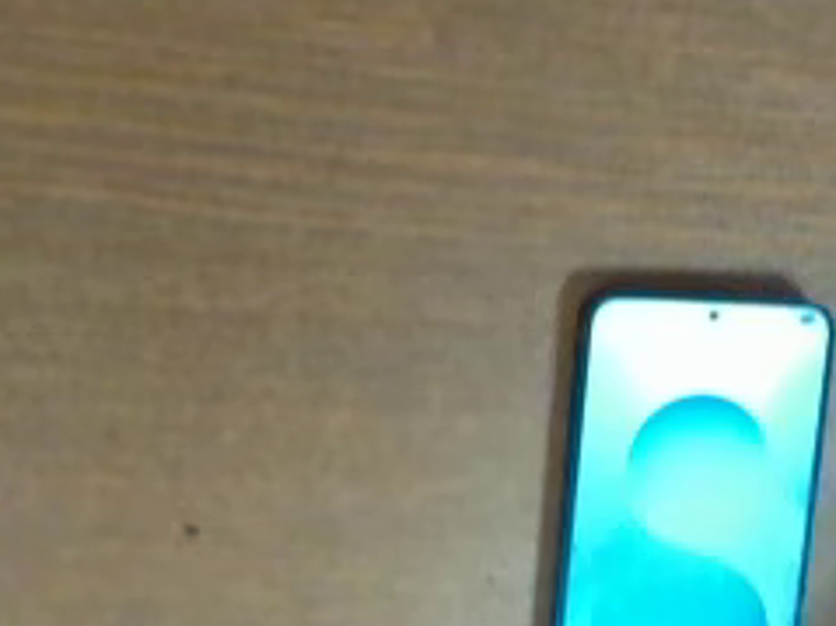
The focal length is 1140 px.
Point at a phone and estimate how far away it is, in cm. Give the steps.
Position in the image: (704, 368)
Edge pixels: (563, 545), (803, 569)
Span in pixels = √((803 - 563)² + (569 - 545)²) = 241 px
Physical span ≈ 7.4 cm
Distance from the camera = focal length × physical span / span in pixels = 1140 × 7.4 / 241 = 35.0 cm
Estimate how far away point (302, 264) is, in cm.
31.3
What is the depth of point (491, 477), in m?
0.328
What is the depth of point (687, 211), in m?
0.328
